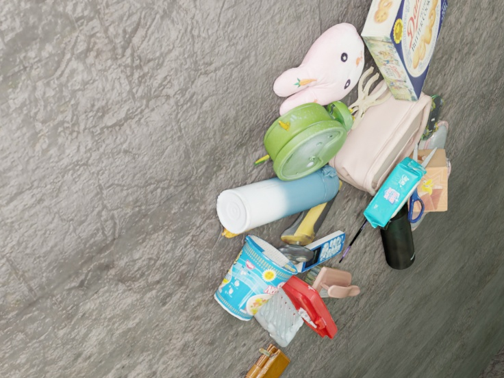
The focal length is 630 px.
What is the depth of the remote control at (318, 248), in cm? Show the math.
Edges: (295, 264), (345, 239)
Actual size parallel to the image plane ≈ 10.4 cm
Size in the image = √((345 - 295)² + (264 - 239)²) = 56 px
Distance from the camera = focal length × actual size / size in the image = 630 × 10.4 / 56 = 117.0 cm
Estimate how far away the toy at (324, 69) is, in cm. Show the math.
Edges: (279, 114), (360, 35)
Actual size parallel to the image plane ≈ 16.0 cm
Size in the image = √((360 - 279)² + (114 - 35)²) = 113 px
Distance from the camera = focal length × actual size / size in the image = 630 × 16.0 / 113 = 89.2 cm
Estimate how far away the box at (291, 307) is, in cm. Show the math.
Edges: (283, 283), (333, 337)
Actual size parallel to the image plane ≈ 13.5 cm
Size in the image = √((333 - 283)² + (337 - 283)²) = 74 px
Distance from the camera = focal length × actual size / size in the image = 630 × 13.5 / 74 = 114.9 cm
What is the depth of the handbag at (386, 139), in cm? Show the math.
Edges: (423, 93), (363, 191)
Actual size parallel to the image plane ≈ 20.7 cm
Size in the image = √((423 - 363)² + (191 - 93)²) = 115 px
Distance from the camera = focal length × actual size / size in the image = 630 × 20.7 / 115 = 113.4 cm
